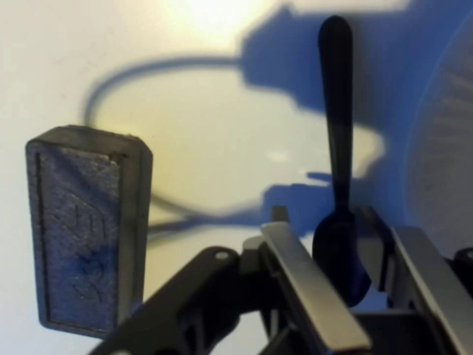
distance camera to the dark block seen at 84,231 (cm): 19.1
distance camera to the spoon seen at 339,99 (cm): 17.3
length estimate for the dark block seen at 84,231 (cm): 12.4
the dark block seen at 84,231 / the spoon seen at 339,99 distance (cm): 14.8
